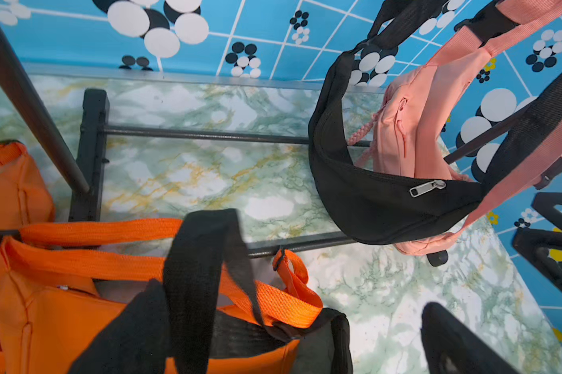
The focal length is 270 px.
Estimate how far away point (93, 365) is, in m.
0.071
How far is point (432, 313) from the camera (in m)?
0.083
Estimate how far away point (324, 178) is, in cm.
41.9
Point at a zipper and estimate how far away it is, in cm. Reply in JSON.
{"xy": [438, 184], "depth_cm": 33.8}
